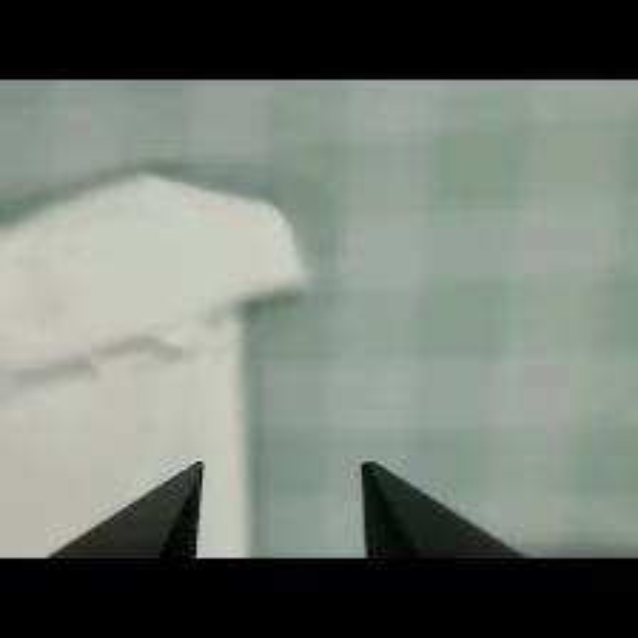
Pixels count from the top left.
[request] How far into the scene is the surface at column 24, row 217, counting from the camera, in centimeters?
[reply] 36.1
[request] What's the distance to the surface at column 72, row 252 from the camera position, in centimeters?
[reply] 35.9
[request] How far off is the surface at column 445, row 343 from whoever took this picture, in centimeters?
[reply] 32.5
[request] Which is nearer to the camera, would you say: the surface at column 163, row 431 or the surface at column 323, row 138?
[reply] surface at column 323, row 138
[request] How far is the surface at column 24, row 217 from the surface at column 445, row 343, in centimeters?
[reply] 23.7
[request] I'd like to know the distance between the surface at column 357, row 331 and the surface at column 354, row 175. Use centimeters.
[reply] 7.8
